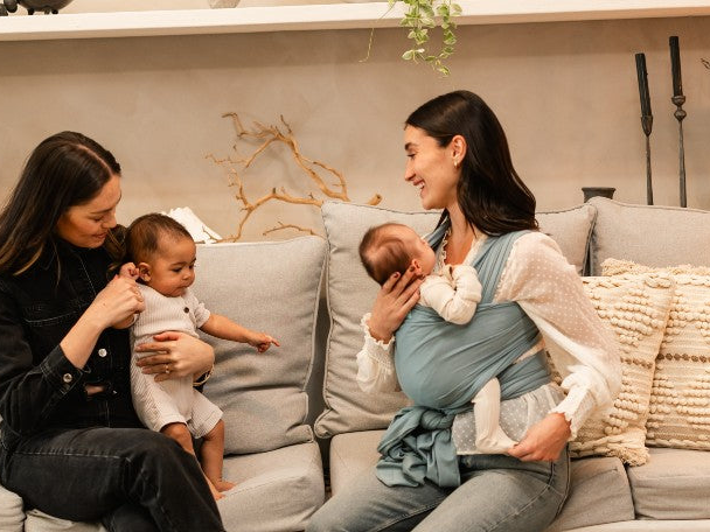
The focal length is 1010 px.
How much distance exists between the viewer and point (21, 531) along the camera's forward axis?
200 centimetres

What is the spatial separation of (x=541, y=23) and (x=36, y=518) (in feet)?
6.58

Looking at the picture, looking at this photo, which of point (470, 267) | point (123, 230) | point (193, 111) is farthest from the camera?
point (193, 111)

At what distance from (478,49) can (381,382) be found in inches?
52.5

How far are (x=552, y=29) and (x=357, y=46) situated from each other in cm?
58

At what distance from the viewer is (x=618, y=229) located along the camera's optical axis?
8.37 ft

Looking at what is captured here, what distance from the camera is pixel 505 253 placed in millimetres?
1895

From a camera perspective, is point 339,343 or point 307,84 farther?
point 307,84

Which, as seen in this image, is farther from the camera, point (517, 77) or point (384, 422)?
point (517, 77)

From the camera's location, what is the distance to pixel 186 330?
2228mm

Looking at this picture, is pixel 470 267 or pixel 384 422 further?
pixel 384 422

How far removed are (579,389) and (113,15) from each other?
5.40 feet

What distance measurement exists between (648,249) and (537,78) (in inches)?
30.3

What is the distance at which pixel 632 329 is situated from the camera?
2182 mm

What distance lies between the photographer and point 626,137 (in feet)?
10.1

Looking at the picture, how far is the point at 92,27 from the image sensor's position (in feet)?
8.90

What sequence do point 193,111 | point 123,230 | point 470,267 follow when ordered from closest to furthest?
point 470,267 < point 123,230 < point 193,111

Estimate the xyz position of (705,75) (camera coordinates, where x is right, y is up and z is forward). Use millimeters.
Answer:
(1053, 573, 3086)

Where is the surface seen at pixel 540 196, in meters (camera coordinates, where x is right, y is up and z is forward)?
(0.55, 0.21, 3.05)

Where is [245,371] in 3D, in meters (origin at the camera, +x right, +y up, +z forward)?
(-0.26, -0.25, 2.41)

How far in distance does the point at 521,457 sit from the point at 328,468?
29.8 inches

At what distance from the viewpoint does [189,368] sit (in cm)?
214

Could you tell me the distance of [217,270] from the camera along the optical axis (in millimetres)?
2463
